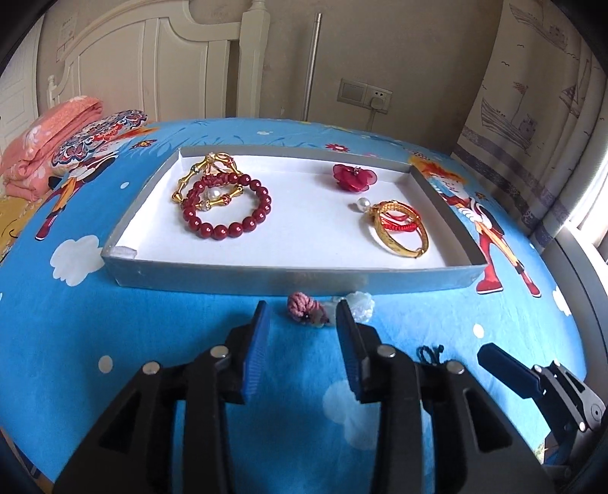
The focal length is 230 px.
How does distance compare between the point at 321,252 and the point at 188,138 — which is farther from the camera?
the point at 188,138

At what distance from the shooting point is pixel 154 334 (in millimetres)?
114

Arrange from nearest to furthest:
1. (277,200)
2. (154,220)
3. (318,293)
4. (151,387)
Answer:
(151,387) → (318,293) → (154,220) → (277,200)

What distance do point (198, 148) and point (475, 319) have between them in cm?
31.8

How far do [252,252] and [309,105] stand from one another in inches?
24.99

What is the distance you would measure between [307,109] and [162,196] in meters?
0.600

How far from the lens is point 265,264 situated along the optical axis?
0.529 feet

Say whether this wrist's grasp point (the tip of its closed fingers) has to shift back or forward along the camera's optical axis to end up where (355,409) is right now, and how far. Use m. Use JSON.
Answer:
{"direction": "back", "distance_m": 0.028}

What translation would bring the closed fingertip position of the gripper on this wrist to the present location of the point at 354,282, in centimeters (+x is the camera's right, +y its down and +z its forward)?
(3.2, -1.5, 1.1)

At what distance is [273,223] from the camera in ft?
0.629

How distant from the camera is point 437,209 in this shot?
0.723 feet

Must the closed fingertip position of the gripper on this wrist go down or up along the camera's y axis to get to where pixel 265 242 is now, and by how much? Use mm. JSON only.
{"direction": "up", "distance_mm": 41}

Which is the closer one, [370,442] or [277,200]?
[370,442]

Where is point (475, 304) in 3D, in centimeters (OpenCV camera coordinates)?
(15.0, 4.7, 16.0)

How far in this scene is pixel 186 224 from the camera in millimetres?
177

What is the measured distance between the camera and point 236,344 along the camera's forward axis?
0.084 meters

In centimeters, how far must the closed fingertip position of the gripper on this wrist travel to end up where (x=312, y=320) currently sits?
0.8

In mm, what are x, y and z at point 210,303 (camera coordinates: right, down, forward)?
(-58, 33, 136)

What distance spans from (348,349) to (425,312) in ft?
0.303

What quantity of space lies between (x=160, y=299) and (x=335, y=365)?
11.6 centimetres

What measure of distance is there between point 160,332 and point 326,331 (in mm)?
101

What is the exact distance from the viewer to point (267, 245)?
174 millimetres

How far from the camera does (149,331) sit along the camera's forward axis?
0.114 metres

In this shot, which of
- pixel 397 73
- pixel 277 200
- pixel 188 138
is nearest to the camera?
pixel 277 200

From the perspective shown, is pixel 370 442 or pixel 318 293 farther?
pixel 318 293

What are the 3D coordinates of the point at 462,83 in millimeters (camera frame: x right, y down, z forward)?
(540, -566, 500)

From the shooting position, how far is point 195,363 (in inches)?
2.74
